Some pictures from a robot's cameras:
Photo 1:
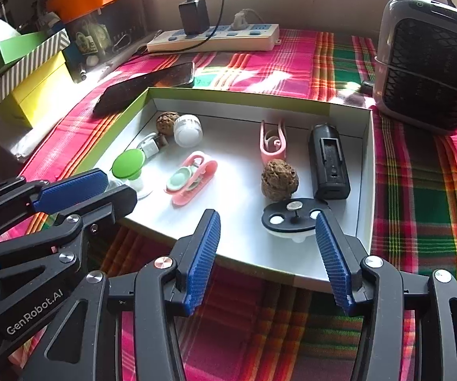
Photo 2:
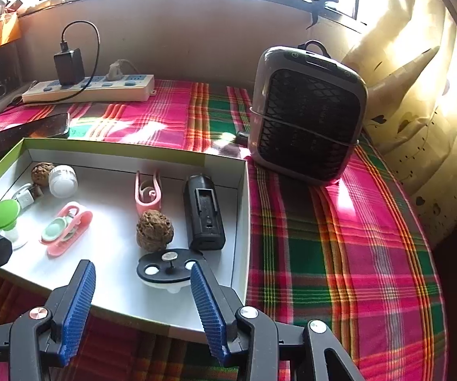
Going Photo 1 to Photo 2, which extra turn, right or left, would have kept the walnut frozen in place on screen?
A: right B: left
B

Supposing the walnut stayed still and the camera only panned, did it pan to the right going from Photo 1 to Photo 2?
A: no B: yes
B

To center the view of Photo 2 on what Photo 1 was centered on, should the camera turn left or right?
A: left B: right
A

